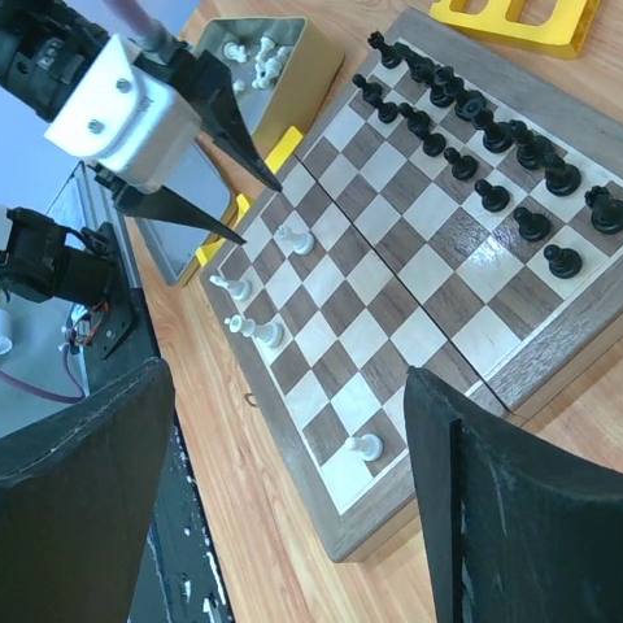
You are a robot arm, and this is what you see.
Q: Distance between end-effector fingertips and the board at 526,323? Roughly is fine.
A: It measures 7in.
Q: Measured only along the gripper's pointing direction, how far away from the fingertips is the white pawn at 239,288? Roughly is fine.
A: 9in.
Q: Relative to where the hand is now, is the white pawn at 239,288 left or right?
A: Left for the white pawn at 239,288.
